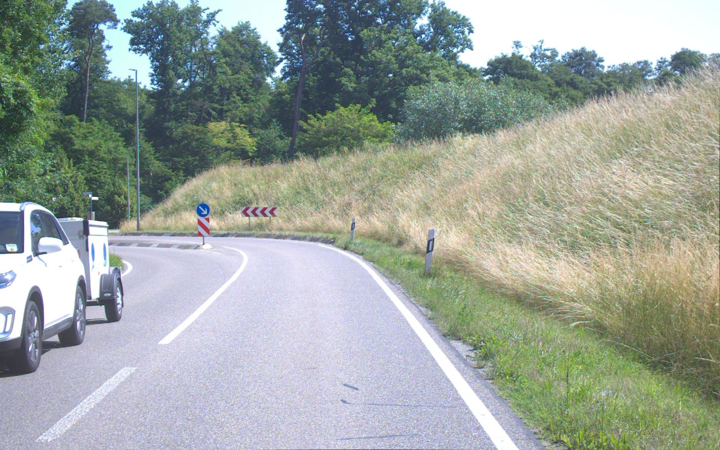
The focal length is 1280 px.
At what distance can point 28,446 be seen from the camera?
26.6 feet

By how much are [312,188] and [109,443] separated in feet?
211

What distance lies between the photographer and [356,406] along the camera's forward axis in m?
9.55

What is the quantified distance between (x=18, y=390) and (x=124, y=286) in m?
6.97

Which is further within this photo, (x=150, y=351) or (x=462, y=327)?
(x=462, y=327)

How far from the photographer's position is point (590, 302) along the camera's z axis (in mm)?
16410

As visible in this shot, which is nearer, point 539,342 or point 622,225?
point 539,342

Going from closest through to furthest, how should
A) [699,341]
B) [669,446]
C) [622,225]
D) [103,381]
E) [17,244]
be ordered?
1. [669,446]
2. [103,381]
3. [699,341]
4. [17,244]
5. [622,225]

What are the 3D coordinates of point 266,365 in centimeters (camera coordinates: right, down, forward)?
(-86, 136, 1214)

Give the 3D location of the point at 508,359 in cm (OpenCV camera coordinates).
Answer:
(135, 123, 1147)

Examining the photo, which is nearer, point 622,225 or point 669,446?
point 669,446

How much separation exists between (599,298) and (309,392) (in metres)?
6.17

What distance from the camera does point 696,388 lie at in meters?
10.9

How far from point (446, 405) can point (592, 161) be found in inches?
932

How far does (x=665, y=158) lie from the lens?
25044 millimetres

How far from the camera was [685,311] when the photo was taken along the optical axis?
12.7 meters

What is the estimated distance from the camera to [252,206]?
67.9 m

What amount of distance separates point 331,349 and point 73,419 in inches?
179

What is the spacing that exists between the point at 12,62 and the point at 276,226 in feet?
95.0

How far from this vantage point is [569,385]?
32.0 ft

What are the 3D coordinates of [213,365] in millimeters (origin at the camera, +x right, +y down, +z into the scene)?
(-1376, 1370, 12251)

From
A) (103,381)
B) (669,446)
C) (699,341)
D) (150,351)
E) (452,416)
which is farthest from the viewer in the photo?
(150,351)

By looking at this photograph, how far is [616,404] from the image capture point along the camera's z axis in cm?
865
